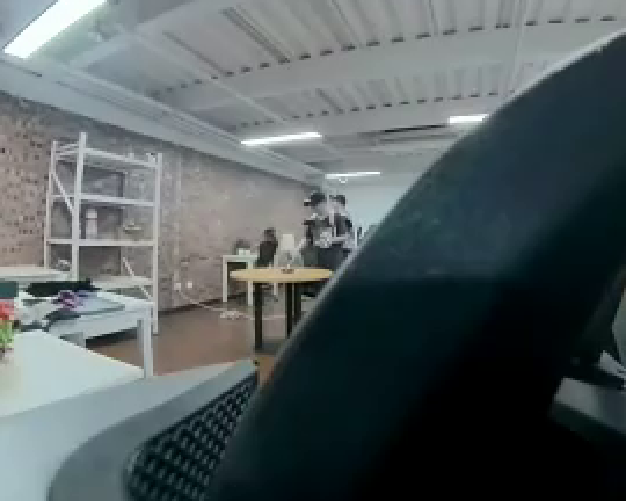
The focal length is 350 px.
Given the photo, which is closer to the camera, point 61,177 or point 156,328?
point 61,177

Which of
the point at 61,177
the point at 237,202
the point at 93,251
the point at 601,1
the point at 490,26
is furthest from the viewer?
the point at 237,202

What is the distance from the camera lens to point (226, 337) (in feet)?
12.741

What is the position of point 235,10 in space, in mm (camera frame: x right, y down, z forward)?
(-712, -2026, 2561)

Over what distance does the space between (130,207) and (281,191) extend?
3.173 meters

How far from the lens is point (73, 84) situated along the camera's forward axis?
123.37 inches

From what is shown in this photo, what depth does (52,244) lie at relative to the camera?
321.7cm

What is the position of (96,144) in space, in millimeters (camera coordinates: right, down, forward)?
(-2504, -1136, 3601)

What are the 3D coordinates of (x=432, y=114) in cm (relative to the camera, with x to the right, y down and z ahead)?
(166.0, -188.7, 445.4)

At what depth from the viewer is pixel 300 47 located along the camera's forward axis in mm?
3193

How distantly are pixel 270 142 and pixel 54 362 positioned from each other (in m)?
4.456

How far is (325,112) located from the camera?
16.659 ft

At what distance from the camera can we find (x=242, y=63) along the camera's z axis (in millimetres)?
3566

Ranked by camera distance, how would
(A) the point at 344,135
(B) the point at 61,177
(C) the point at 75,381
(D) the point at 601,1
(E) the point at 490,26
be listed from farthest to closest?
(A) the point at 344,135 → (B) the point at 61,177 → (E) the point at 490,26 → (D) the point at 601,1 → (C) the point at 75,381

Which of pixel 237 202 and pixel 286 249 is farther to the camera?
pixel 237 202

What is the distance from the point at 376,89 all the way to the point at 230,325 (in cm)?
355.4

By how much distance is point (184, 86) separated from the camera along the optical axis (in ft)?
13.596

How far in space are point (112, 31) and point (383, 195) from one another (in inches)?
158.94

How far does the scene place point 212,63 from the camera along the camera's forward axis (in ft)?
11.607

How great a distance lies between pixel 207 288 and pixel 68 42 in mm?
3880

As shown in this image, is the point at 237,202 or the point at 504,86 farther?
the point at 237,202

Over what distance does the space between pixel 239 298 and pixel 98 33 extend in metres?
4.589

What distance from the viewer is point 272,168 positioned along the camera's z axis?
5.600 meters
